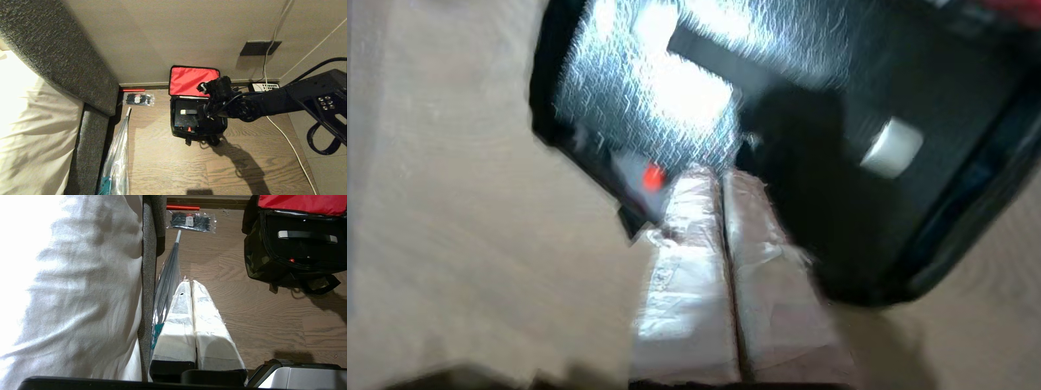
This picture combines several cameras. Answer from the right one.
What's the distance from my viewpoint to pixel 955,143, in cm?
26.5 cm
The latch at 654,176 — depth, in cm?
30.0 cm
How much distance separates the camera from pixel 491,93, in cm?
45.8 cm
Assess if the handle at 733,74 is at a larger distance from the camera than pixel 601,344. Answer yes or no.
no
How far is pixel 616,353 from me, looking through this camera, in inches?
20.3 in
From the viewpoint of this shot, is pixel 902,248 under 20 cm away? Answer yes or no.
no
